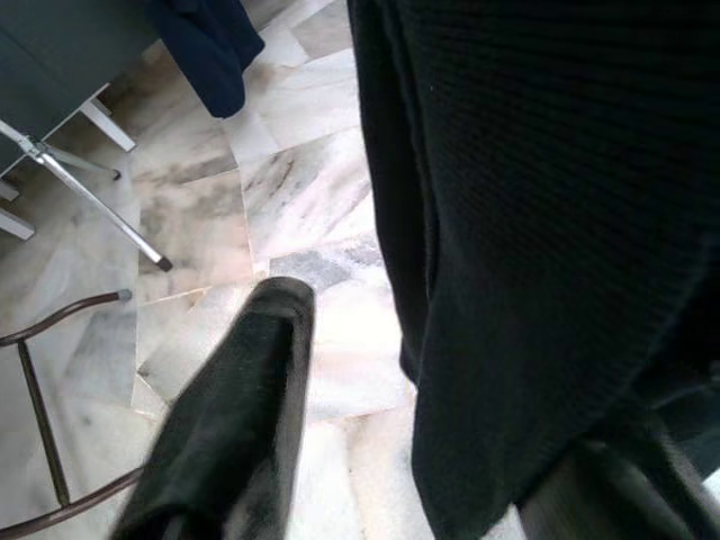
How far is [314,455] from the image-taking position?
757 mm

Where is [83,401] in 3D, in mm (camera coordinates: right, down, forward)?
(-602, 280, 960)

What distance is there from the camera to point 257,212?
1044 millimetres

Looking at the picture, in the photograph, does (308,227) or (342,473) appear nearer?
(342,473)

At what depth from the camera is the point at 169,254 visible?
107.7 centimetres

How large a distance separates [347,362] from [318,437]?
0.438 ft

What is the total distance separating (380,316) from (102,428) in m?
0.612

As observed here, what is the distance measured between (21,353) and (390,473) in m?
0.771

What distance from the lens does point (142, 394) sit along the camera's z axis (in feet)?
3.007

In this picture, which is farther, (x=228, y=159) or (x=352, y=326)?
(x=228, y=159)

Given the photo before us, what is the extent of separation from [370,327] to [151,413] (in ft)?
1.544

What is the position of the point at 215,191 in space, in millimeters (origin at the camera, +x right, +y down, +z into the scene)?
(-374, -194, 1125)

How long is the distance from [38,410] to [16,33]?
0.780 meters

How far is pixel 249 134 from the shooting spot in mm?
1186

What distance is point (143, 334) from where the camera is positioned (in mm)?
990

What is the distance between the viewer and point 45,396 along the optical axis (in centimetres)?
100.2

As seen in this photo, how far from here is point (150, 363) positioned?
94.5cm

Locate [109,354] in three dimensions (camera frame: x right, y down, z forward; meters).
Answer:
(-0.565, 0.188, 0.995)

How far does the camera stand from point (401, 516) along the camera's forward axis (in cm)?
68.0

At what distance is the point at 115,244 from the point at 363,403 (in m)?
0.810

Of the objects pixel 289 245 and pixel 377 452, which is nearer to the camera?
pixel 377 452

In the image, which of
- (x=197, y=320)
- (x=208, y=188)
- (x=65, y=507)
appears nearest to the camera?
(x=65, y=507)

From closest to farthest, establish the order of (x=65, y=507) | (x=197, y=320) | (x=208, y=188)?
(x=65, y=507)
(x=197, y=320)
(x=208, y=188)
